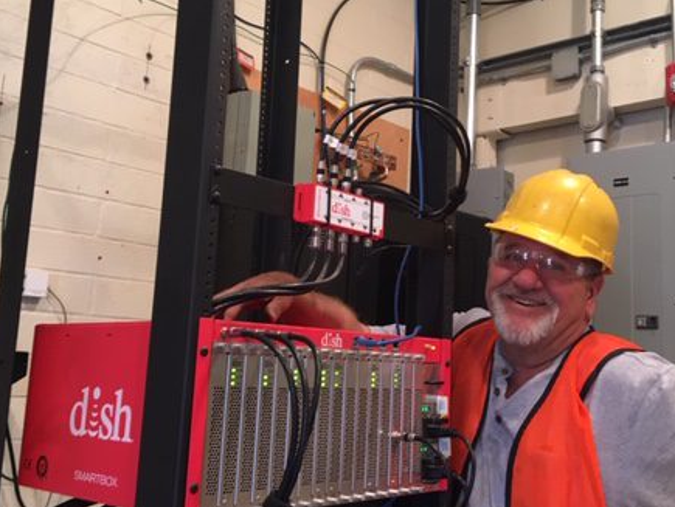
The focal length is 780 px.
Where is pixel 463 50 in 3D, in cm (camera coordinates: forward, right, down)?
(382, 62, -101)

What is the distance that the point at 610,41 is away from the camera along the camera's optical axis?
3.32 m

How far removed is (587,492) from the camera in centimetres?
138

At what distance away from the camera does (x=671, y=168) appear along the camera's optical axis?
9.33 ft

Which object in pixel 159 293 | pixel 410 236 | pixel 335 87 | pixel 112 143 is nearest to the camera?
pixel 159 293

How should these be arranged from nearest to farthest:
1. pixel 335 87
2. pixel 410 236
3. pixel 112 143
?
1. pixel 410 236
2. pixel 112 143
3. pixel 335 87

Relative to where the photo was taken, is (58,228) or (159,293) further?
(58,228)

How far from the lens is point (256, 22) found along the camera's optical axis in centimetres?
298

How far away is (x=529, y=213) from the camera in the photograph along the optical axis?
169 cm

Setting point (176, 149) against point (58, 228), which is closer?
point (176, 149)

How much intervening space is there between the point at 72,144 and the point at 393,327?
136 centimetres

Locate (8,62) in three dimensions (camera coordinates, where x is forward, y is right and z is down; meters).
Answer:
(2.25, -0.93, -0.54)

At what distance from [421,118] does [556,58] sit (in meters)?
2.23

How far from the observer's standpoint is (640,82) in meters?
3.20

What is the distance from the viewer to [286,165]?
1.82 metres

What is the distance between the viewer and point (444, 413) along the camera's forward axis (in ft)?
4.39

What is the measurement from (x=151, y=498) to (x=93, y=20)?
1882 millimetres

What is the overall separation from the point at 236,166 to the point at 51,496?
1123mm

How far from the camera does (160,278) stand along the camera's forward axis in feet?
3.36

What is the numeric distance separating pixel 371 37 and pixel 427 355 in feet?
8.10

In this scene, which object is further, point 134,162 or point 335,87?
point 335,87

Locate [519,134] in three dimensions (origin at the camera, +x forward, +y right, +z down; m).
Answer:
(3.71, 0.88, -0.58)

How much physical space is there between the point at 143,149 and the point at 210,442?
5.70 feet
